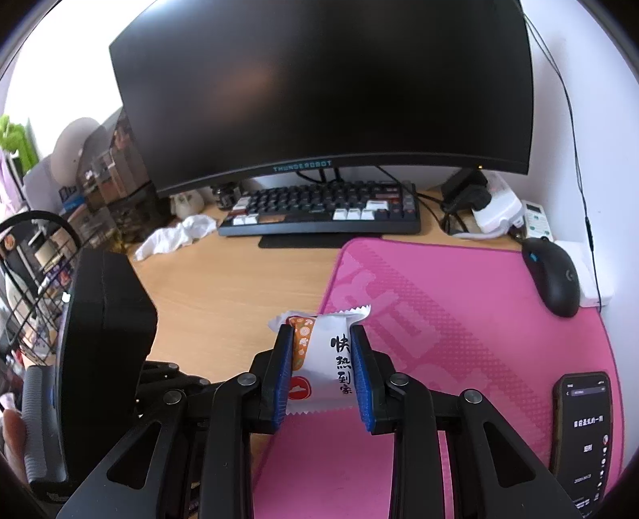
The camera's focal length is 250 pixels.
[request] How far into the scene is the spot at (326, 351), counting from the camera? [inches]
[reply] About 4.3 inches
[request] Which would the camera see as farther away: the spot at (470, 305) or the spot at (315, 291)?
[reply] The spot at (315, 291)
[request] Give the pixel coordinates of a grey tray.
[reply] I can't spot any grey tray.
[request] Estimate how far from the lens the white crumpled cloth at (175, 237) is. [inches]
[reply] About 15.4 inches
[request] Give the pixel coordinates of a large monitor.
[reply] (320, 78)
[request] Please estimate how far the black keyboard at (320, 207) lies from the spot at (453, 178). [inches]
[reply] About 8.1 inches
